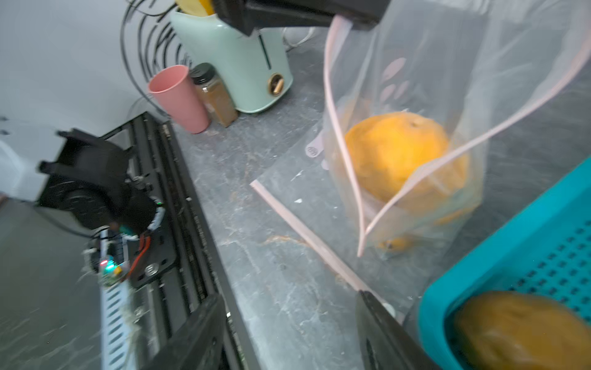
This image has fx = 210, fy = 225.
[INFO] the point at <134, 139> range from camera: 47 cm
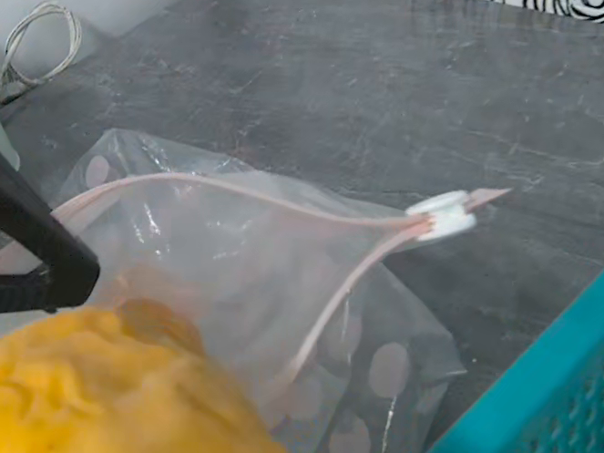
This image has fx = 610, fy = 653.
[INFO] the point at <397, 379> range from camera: 32 cm
